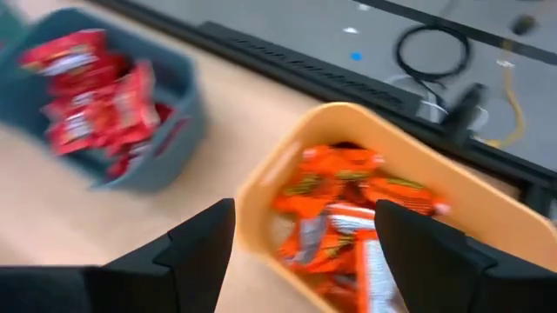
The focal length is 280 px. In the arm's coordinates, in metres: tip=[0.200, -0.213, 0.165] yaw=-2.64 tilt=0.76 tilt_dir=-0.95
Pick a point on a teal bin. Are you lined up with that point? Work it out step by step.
Teal bin: pixel (153, 172)
Where the gripper would land, going straight down: (311, 243)
Gap right in the picture ≈ -0.140 m
Gap up in the picture ≈ 0.061 m
Picture right, in the arm's axes = (cos(yaw), sin(yaw)) = (cos(-2.64), sin(-2.64)) = (-0.877, -0.481)
Picture up, in the arm's axes = (-sin(yaw), cos(yaw)) = (0.481, -0.877)
Move = gap right * picture right + gap up * picture up = -0.140 * (-0.877, -0.481) + 0.061 * (0.481, -0.877) = (0.152, 0.014) m
New position = tip + move = (0.200, -0.213) + (0.152, 0.014) = (0.352, -0.199) m
Length of the move = sqrt(0.152^2 + 0.014^2) = 0.153 m
Lined up (within 0.02 m)? 0.153 >= 0.02, so no
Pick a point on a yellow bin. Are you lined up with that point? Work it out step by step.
Yellow bin: pixel (488, 216)
Where the gripper would land, going straight down: (311, 243)
Gap right in the picture ≈ 0.137 m
Gap up in the picture ≈ 0.016 m
Picture right, in the arm's axes = (cos(yaw), sin(yaw)) = (cos(-2.64), sin(-2.64)) = (-0.877, -0.481)
Picture up, in the arm's axes = (-sin(yaw), cos(yaw)) = (0.481, -0.877)
Move = gap right * picture right + gap up * picture up = 0.137 * (-0.877, -0.481) + 0.016 * (0.481, -0.877) = (-0.112, -0.080) m
New position = tip + move = (0.200, -0.213) + (-0.112, -0.080) = (0.088, -0.293) m
Length of the move = sqrt((-0.112)^2 + (-0.080)^2) = 0.138 m
Lined up (within 0.02 m)? 0.138 >= 0.02, so no
